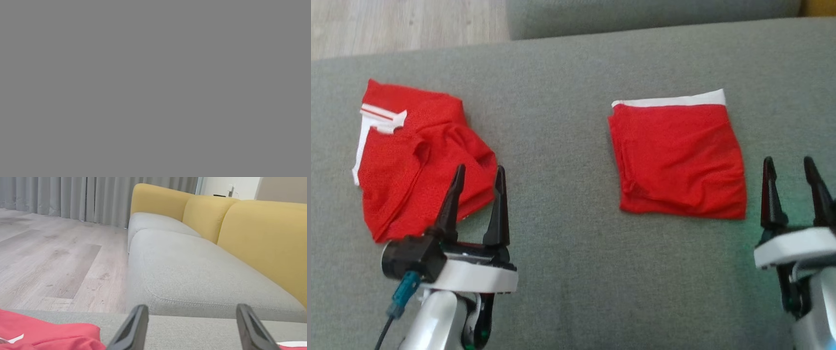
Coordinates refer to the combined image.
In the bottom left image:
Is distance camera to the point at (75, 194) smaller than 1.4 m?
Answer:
No.
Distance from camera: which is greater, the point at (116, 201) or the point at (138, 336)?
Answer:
point at (116, 201)
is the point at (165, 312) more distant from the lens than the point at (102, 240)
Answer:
No.
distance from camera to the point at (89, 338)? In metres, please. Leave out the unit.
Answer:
0.22
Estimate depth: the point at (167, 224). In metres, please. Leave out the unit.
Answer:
1.98
